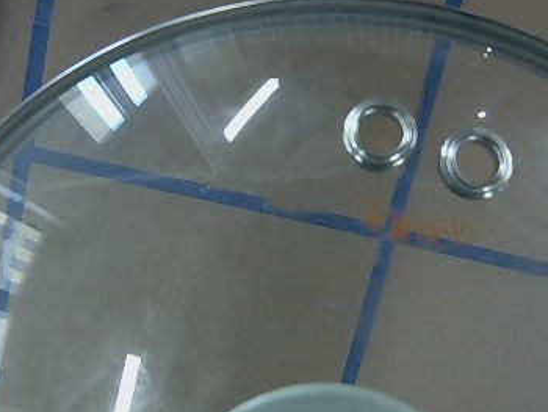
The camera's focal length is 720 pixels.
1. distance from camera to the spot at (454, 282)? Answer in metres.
Somewhere near 0.449 m.
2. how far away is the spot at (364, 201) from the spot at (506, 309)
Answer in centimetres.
Around 11.2 cm.
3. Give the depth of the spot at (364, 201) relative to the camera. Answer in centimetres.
43.2 cm from the camera.
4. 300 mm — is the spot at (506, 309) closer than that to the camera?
No
